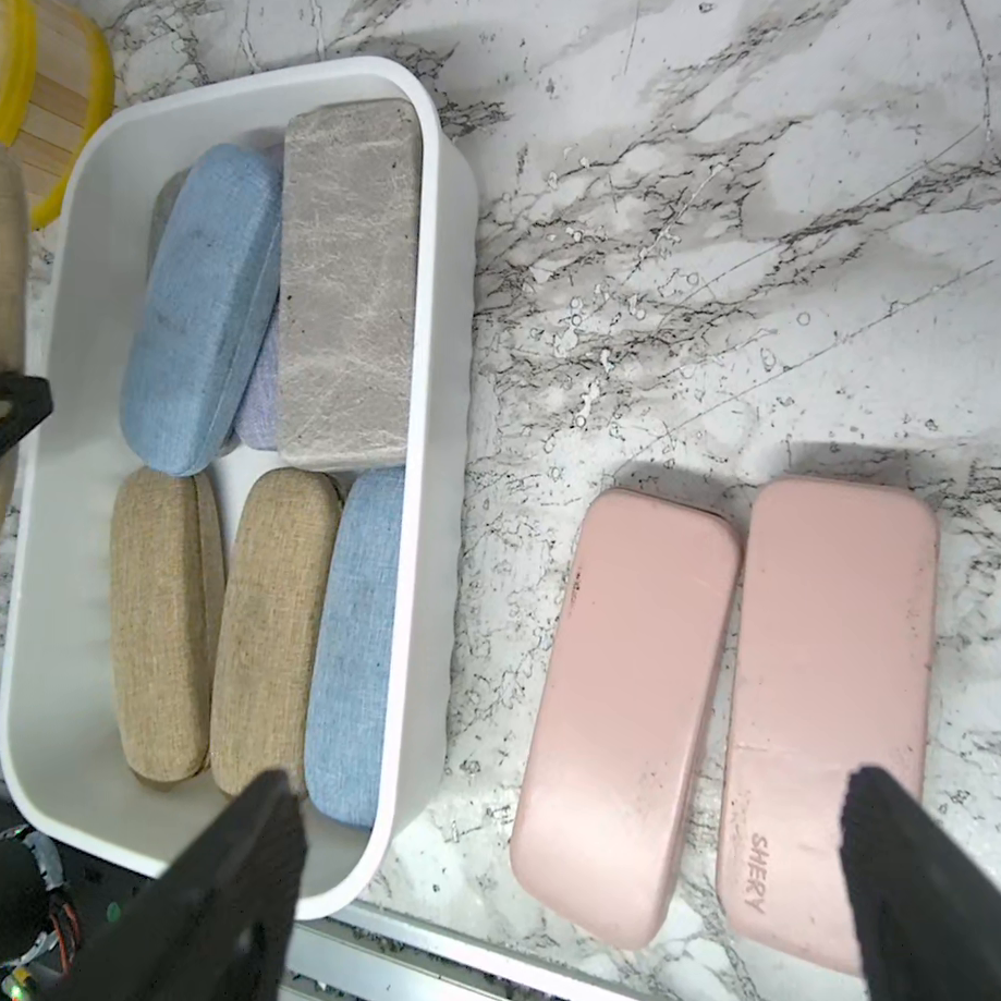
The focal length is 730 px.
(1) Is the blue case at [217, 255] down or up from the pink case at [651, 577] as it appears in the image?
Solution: Up.
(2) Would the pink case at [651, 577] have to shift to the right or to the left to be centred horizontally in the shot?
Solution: Left.
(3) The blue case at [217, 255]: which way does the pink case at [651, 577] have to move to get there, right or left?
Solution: Left.
